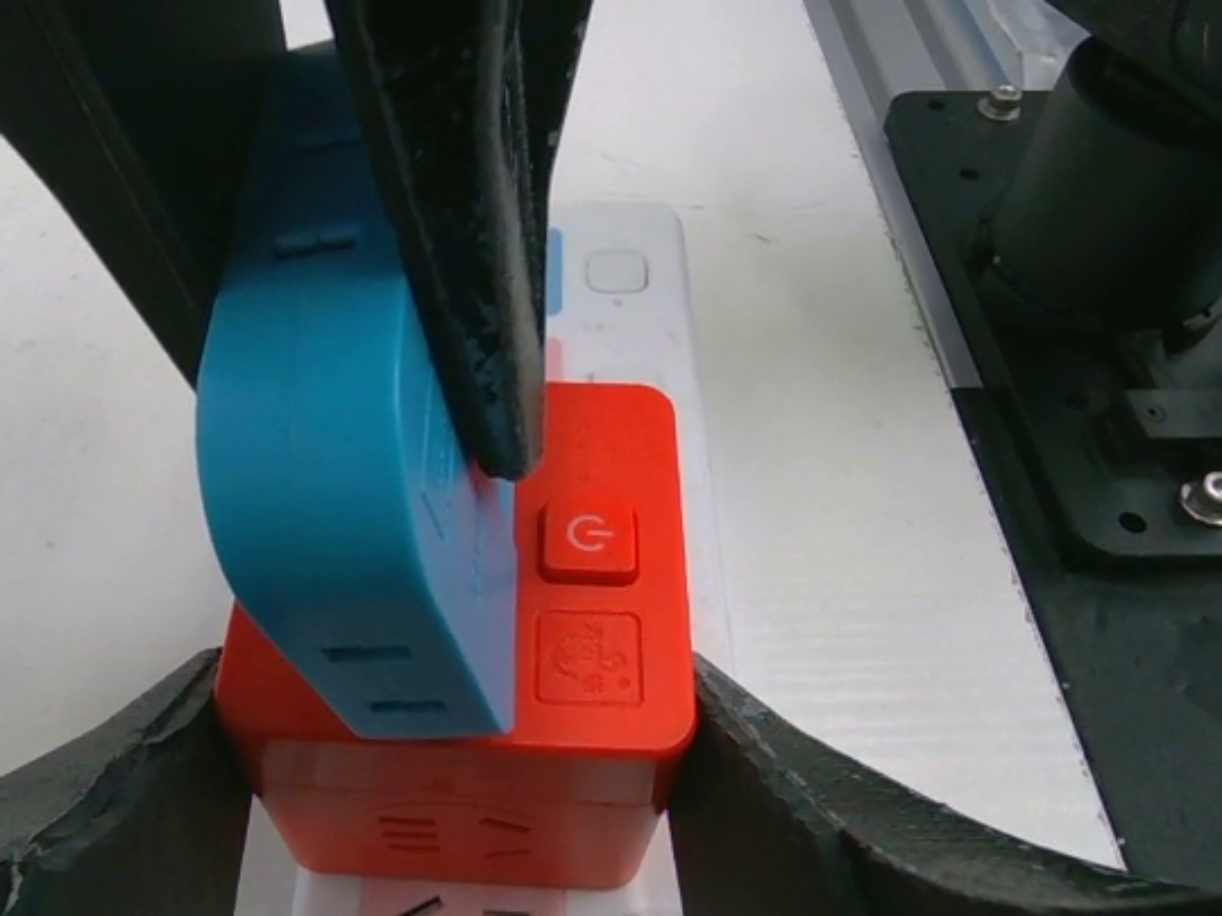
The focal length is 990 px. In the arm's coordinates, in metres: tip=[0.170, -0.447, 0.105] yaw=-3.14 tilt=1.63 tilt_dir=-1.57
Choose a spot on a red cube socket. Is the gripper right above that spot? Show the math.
Red cube socket: pixel (583, 658)
Where the gripper would land: (459, 677)
Offset right in the image ≈ 0.018 m
Offset up in the image ≈ -0.016 m
Image right, in the arm's axes = (cos(yaw), sin(yaw)) = (cos(-3.14), sin(-3.14)) = (-1.000, -0.002)
Image up, in the arm's axes = (-sin(yaw), cos(yaw)) = (0.002, -1.000)
Move = offset right × image right + offset up × image up = 0.018 × (-1.000, -0.002) + (-0.016) × (0.002, -1.000) = (-0.018, 0.016) m
Target = tip + move = (0.170, -0.447) + (-0.018, 0.016) = (0.152, -0.431) m
Distance to move = √((-0.018)² + 0.016²) = 0.024 m
Lined up (within 0.02 m)? 0.024 ≥ 0.02, so no
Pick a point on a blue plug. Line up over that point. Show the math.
Blue plug: pixel (345, 454)
Where the gripper would land: (459, 677)
Offset right in the image ≈ -0.001 m
Offset up in the image ≈ -0.034 m (measured in the arm's xy plane; from this camera angle, the point appears above the landing spot)
Image right, in the arm's axes = (cos(yaw), sin(yaw)) = (cos(-3.14), sin(-3.14)) = (-1.000, -0.002)
Image up, in the arm's axes = (-sin(yaw), cos(yaw)) = (0.002, -1.000)
Move = offset right × image right + offset up × image up = -0.001 × (-1.000, -0.002) + (-0.034) × (0.002, -1.000) = (0.001, 0.034) m
Target = tip + move = (0.170, -0.447) + (0.001, 0.034) = (0.171, -0.413) m
Distance to move = √(0.001² + 0.034²) = 0.034 m
Lined up already (within 0.02 m)? 0.034 ≥ 0.02, so no
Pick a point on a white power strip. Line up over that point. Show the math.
White power strip: pixel (647, 325)
Where the gripper would land: (459, 677)
Offset right in the image ≈ 0.042 m
Offset up in the image ≈ 0.114 m
Image right, in the arm's axes = (cos(yaw), sin(yaw)) = (cos(-3.14), sin(-3.14)) = (-1.000, -0.002)
Image up, in the arm's axes = (-sin(yaw), cos(yaw)) = (0.002, -1.000)
Move = offset right × image right + offset up × image up = 0.042 × (-1.000, -0.002) + 0.114 × (0.002, -1.000) = (-0.042, -0.114) m
Target = tip + move = (0.170, -0.447) + (-0.042, -0.114) = (0.128, -0.561) m
Distance to move = √((-0.042)² + (-0.114)²) = 0.121 m
Lined up already (within 0.02 m)? 0.121 ≥ 0.02, so no
